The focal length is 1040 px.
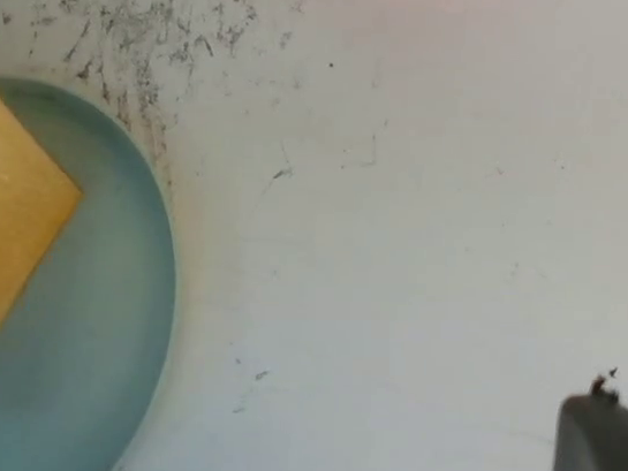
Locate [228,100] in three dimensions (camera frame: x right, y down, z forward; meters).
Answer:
(-0.031, -0.049, 0.378)

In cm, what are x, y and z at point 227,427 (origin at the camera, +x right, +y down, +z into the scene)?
(-2.8, 6.2, 33.9)

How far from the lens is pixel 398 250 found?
13.41 inches

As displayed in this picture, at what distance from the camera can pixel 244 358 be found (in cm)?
34.5

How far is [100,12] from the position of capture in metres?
0.41

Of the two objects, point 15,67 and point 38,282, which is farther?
point 15,67

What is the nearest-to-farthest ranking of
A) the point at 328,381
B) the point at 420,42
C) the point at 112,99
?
the point at 328,381
the point at 420,42
the point at 112,99

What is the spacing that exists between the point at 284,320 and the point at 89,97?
0.406ft

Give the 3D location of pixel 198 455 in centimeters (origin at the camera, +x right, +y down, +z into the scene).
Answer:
(-3.7, 7.2, 33.9)

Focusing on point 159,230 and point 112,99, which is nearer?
point 159,230

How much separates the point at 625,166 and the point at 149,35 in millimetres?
181

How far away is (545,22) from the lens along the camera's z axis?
0.35m

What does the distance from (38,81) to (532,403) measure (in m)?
0.21

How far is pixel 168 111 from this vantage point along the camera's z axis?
15.14 inches

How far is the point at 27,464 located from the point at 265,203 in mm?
121

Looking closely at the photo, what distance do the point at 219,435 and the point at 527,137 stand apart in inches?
5.42

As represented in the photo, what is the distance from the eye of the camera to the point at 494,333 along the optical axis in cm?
32.3

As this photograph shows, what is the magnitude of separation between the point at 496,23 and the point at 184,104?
114mm

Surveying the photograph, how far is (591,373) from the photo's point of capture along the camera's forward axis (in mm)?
311

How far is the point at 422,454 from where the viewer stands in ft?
1.04

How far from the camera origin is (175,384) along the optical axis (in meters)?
0.35

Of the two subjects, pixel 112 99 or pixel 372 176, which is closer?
pixel 372 176

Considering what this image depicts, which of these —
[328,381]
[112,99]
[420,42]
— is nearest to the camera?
[328,381]
